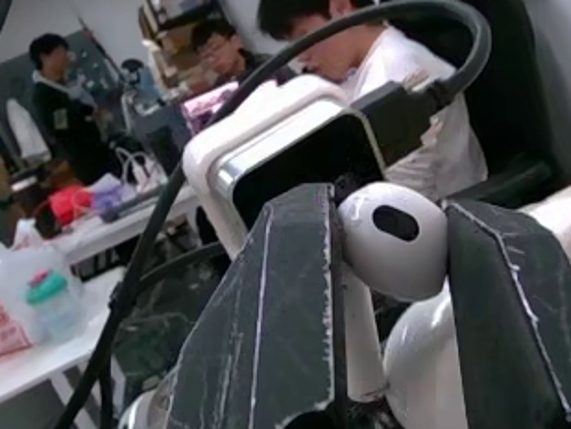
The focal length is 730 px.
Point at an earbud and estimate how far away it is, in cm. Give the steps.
Pixel: (394, 230)
Opposite edges: (392, 183), (392, 294)
Apparent span = 294 - 183 = 111 px
Real span: about 1.6 cm
Depth = focal length * real span / apparent span = 730 * 1.6 / 111 = 10.5 cm
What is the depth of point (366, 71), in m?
1.296
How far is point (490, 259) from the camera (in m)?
0.078
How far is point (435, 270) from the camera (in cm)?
9.8
